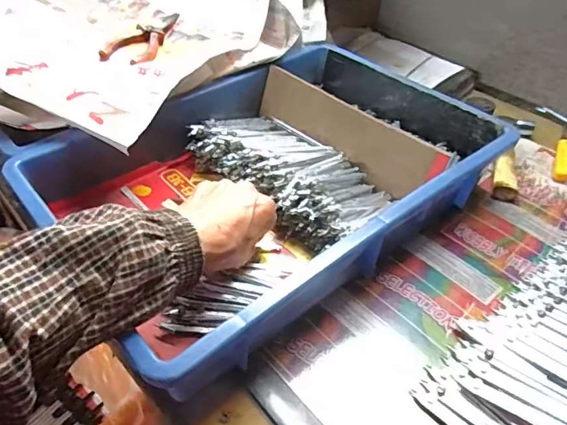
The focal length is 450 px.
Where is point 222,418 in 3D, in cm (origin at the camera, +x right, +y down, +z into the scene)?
(-4.6, 15.3, 32.7)

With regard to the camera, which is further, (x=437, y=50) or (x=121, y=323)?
(x=437, y=50)

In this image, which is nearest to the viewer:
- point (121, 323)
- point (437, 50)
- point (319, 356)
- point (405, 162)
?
point (121, 323)

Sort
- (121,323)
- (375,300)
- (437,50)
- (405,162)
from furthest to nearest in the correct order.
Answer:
(437,50), (405,162), (375,300), (121,323)

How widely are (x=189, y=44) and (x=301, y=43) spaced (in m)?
0.15

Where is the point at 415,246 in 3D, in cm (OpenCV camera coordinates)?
(13.1, 3.5, 46.6)

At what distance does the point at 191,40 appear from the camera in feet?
1.87

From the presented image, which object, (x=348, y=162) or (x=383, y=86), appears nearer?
(x=348, y=162)

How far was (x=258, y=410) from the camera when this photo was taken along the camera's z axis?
0.33 m

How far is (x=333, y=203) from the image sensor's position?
1.440ft

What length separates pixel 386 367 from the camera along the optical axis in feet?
1.22

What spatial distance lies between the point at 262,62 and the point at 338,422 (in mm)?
406

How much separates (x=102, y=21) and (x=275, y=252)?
369mm

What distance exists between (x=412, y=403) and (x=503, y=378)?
0.07 meters

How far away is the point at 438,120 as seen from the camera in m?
0.54

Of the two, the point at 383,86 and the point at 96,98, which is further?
the point at 383,86

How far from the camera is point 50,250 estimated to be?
25.8 cm

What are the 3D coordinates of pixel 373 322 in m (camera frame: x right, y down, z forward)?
(0.078, 0.097, 0.402)

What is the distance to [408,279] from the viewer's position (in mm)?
435

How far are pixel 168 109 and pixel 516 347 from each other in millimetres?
404

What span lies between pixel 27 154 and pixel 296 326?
30.1cm

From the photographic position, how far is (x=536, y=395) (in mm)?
337

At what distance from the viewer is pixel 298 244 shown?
0.46 meters
